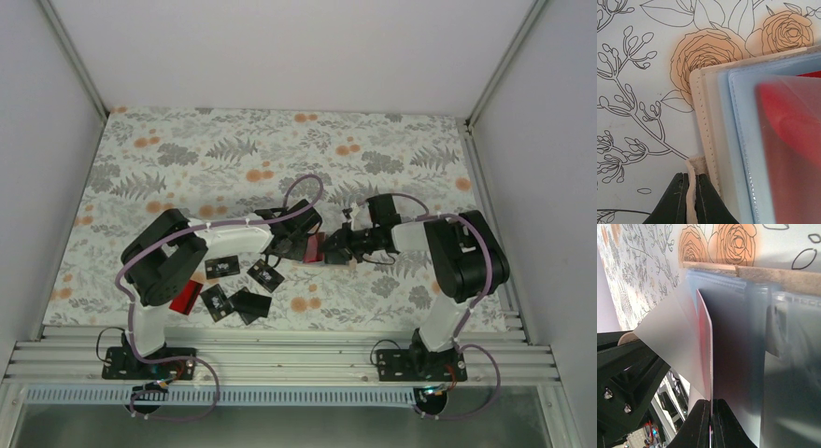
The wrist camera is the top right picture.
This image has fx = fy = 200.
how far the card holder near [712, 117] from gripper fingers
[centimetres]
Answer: ~3.3cm
